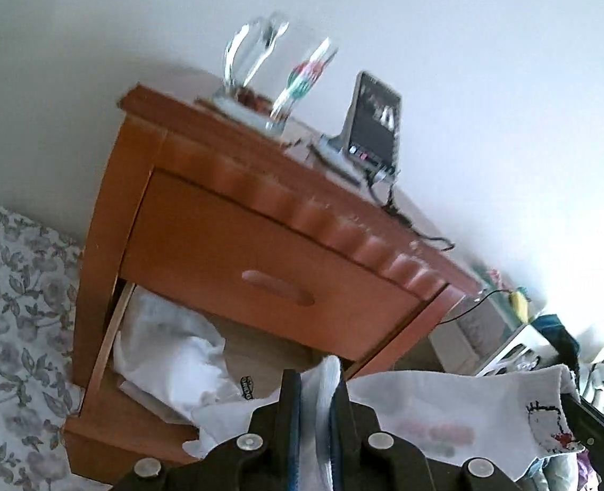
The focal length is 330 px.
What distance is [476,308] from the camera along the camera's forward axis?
2.668 feet

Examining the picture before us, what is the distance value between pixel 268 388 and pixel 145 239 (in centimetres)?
29.8

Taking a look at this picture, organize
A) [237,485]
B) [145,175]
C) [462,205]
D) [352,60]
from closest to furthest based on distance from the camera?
[237,485], [145,175], [352,60], [462,205]

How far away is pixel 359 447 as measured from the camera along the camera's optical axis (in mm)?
70

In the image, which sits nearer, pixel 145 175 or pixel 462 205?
pixel 145 175

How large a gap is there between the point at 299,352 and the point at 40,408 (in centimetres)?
48.4

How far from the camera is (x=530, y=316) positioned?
770mm

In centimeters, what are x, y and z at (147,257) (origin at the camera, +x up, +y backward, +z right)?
(-0.9, -34.1, -17.5)

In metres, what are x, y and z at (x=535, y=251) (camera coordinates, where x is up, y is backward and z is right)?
(0.011, -0.896, 0.778)

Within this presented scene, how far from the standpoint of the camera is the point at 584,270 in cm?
97.9

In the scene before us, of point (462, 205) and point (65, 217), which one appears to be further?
point (462, 205)

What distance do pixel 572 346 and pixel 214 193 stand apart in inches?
45.68

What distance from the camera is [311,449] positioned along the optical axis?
8.6 cm

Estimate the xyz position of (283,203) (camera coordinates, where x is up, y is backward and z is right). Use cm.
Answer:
(4.2, -32.2, -1.9)

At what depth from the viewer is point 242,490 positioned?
57mm

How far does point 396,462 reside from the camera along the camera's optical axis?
0.06 m

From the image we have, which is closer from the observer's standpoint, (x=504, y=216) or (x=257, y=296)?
(x=257, y=296)

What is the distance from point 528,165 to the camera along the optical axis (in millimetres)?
735

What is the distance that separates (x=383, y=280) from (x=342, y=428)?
13.21 inches

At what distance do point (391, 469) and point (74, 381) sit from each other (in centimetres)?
57.4

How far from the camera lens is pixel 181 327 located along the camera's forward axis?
446 mm

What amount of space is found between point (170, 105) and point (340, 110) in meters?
0.47

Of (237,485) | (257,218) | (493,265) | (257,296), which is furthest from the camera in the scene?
(493,265)
